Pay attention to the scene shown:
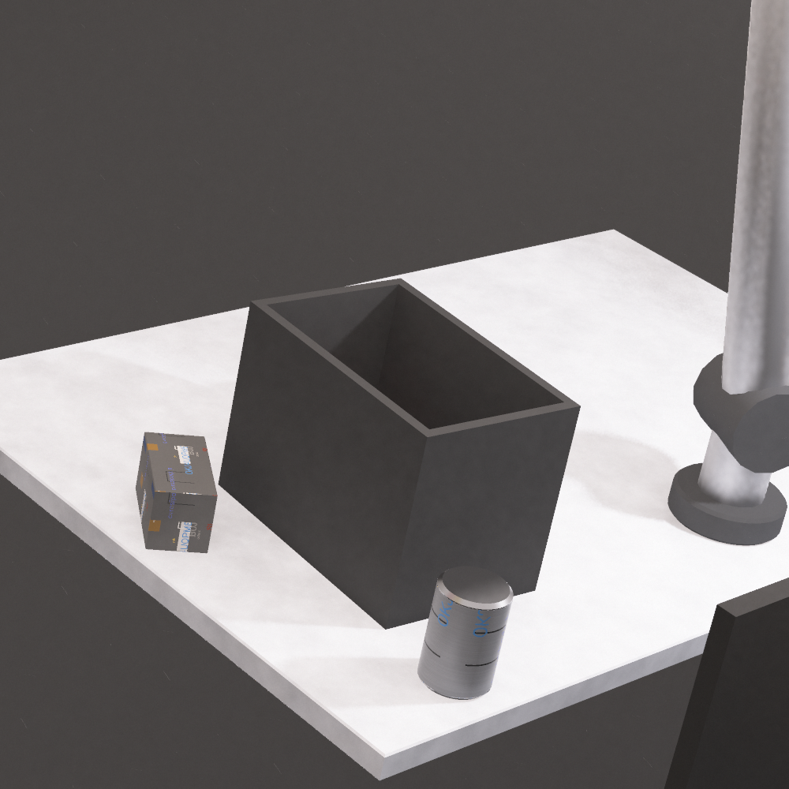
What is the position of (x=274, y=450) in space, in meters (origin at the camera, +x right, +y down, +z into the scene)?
(-0.125, 0.058, 2.616)

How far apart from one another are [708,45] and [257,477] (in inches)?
169.87

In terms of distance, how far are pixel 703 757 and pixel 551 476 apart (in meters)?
0.58

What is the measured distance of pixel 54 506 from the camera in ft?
8.65

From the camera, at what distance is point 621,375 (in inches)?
123.57

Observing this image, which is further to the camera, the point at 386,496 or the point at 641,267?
the point at 641,267

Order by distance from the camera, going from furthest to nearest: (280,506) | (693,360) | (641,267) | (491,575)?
(641,267)
(693,360)
(280,506)
(491,575)

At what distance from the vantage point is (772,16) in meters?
2.53

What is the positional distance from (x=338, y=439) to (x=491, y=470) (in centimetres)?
15.8

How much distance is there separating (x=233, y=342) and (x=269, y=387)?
1.380 ft

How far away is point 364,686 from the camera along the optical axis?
2413 mm

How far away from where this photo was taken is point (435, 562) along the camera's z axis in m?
2.51

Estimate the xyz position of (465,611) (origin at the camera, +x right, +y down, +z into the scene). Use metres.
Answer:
(0.067, 0.204, 2.375)

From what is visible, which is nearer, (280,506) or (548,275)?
(280,506)

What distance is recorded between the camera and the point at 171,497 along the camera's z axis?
253.7 cm

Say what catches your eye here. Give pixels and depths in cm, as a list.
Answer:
- box [176, 492]: 253.6 cm

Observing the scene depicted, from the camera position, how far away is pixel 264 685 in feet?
7.97

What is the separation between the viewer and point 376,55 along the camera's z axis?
20.201ft
